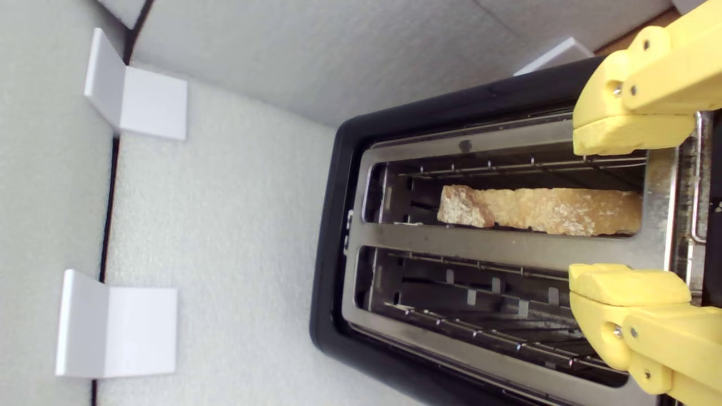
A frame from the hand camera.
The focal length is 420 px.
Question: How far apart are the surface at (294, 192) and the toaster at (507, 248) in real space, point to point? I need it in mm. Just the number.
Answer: 327

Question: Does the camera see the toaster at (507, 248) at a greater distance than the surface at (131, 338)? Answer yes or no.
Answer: no

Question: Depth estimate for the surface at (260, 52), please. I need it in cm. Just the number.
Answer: 48.0

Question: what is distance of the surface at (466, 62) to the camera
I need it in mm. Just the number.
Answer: 512

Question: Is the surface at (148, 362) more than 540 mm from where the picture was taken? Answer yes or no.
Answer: no

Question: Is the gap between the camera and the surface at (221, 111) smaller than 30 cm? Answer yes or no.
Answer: no

